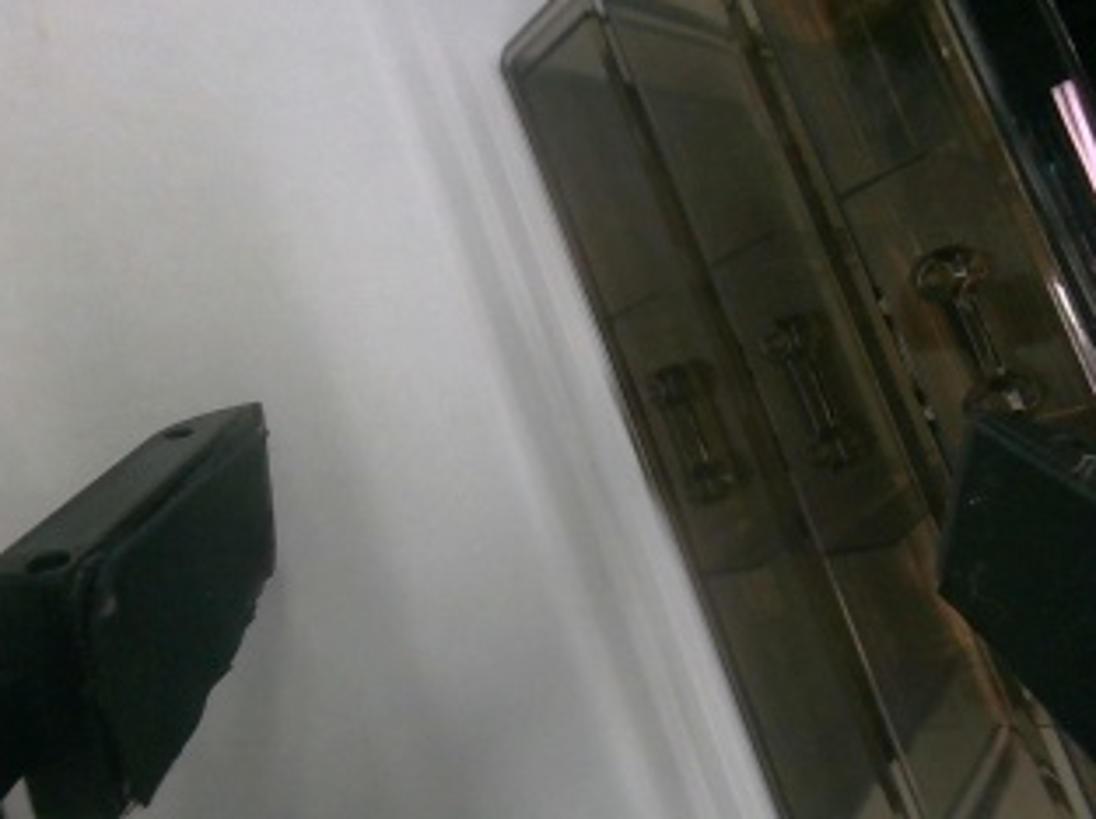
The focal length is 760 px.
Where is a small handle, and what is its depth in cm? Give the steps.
Pixel: (681, 379)
Endpoints: (673, 364), (717, 497)
Apparent size = √((717 − 673)² + (497 − 364)²) = 140 px
Real size ≈ 3.5 cm
Depth = focal length × real size / apparent size = 760 × 3.5 / 140 = 19.0 cm
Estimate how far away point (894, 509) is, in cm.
16.0
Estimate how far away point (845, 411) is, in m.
0.16
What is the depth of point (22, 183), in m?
0.13
